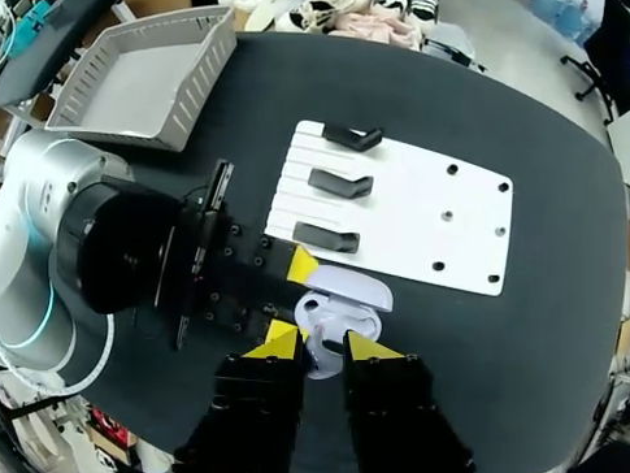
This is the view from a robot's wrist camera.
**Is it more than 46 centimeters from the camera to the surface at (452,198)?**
no

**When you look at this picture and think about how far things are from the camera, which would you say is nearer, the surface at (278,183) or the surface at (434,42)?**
surface at (278,183)

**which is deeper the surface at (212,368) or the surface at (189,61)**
surface at (189,61)

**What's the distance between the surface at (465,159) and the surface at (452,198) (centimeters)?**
6.7

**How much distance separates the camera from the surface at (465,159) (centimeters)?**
31.5

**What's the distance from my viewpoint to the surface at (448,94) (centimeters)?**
32.9

